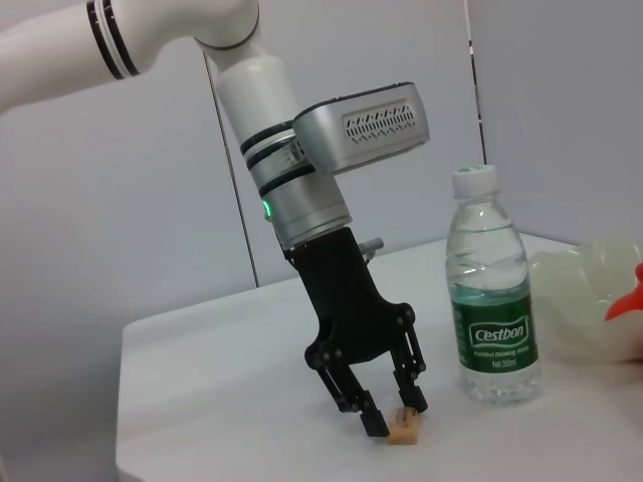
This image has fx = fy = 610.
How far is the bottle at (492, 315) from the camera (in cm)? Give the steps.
Real size ~ 17.8 cm
Edges: (474, 166), (503, 403)
Size in pixels = sqrt((503 - 474)**2 + (403 - 166)**2) = 239 px
Depth = focal length * real size / size in pixels = 610 * 17.8 / 239 = 45.4 cm
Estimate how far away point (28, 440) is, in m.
0.85
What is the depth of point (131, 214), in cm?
83.9
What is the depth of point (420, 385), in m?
0.52
